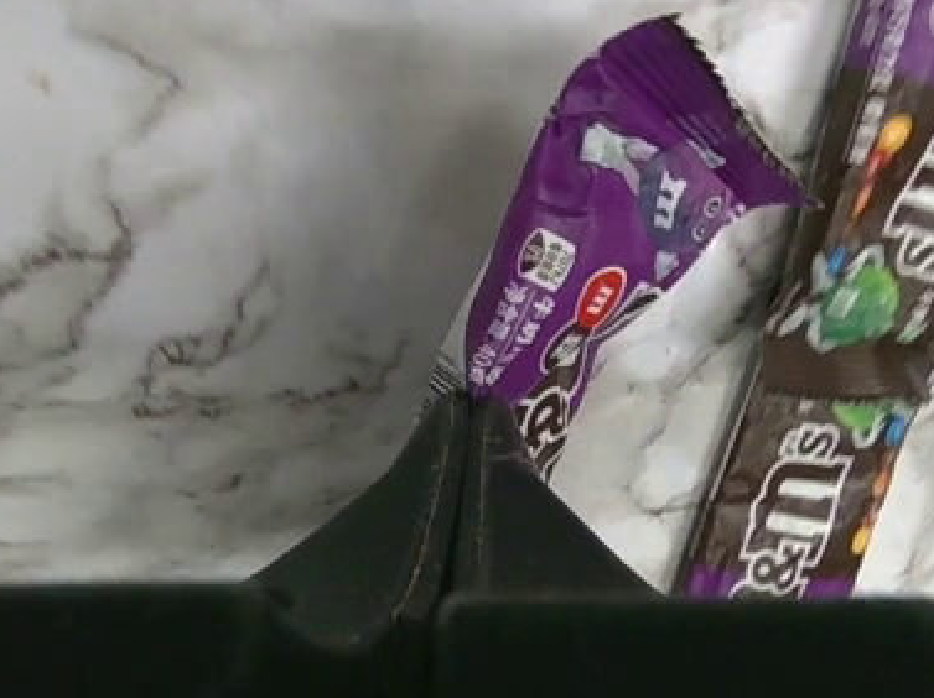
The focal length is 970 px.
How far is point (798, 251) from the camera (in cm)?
21.6
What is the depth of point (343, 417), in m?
0.191
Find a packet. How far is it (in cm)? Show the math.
Pixel: (647, 162)
Edge pixels: (450, 390), (727, 94)
Size in the image = √((727 − 450)² + (390 − 94)²) = 405 px
Actual size ≈ 6.3 cm
Depth = focal length × actual size ÷ size in the image = 970 × 6.3 ÷ 405 = 15.1 cm
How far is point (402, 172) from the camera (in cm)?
18.0
